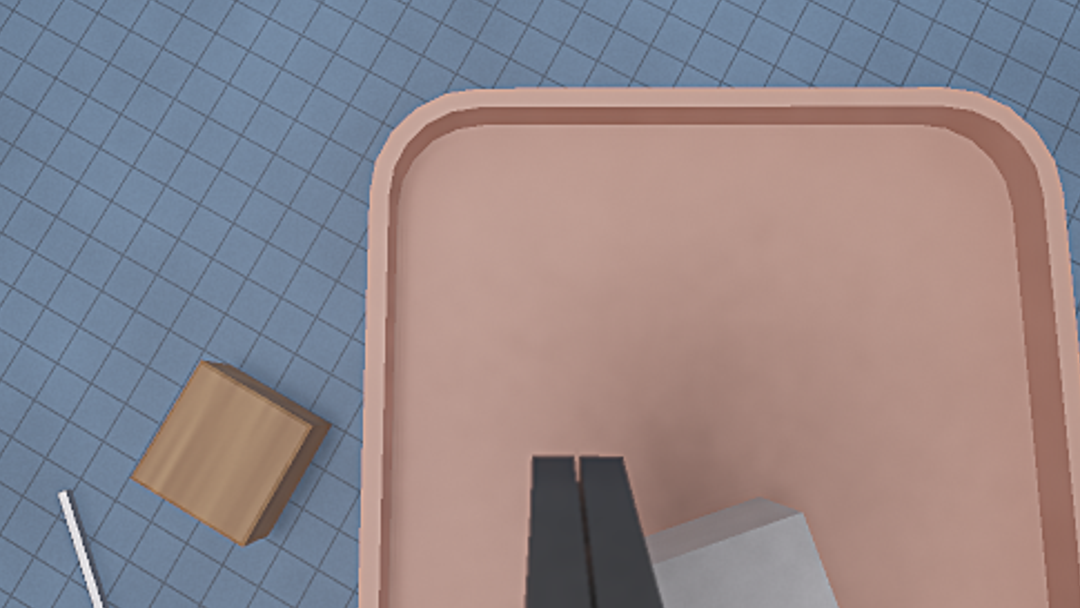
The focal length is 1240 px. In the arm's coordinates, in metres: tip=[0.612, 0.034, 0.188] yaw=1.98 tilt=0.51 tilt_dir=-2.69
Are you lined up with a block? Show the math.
Block: at (747, 586)
Where the gripper would land: (555, 450)
Gap right in the image: about 0.038 m
Gap up in the image: about -0.024 m
Image right, in the arm's axes = (cos(yaw), sin(yaw)) = (cos(1.98), sin(1.98)) = (-0.398, 0.917)
Image up, in the arm's axes = (-sin(yaw), cos(yaw)) = (-0.917, -0.398)
Move = gap right * image right + gap up * image up = 0.038 * (-0.398, 0.917) + (-0.024) * (-0.917, -0.398) = (0.007, 0.044) m
Goal = tip + move = (0.612, 0.034) + (0.007, 0.044) = (0.619, 0.078) m
Distance to move = sqrt(0.007^2 + 0.044^2) = 0.045 m
Lined up (within 0.02 m)? 0.045 >= 0.02, so no
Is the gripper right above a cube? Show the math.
Cube: at (230, 453)
Where the gripper would land: (555, 450)
Gap right in the image: about -0.073 m
Gap up in the image: about 0.000 m
Image right, in the arm's axes = (cos(yaw), sin(yaw)) = (cos(1.98), sin(1.98)) = (-0.398, 0.917)
Image up, in the arm's axes = (-sin(yaw), cos(yaw)) = (-0.917, -0.398)
Move = gap right * image right + gap up * image up = -0.073 * (-0.398, 0.917) + 0.000 * (-0.917, -0.398) = (0.029, -0.067) m
Goal = tip + move = (0.612, 0.034) + (0.029, -0.067) = (0.641, -0.033) m
Distance to move = sqrt(0.029^2 + (-0.067)^2) = 0.073 m
Lined up (within 0.02 m)? 0.073 >= 0.02, so no
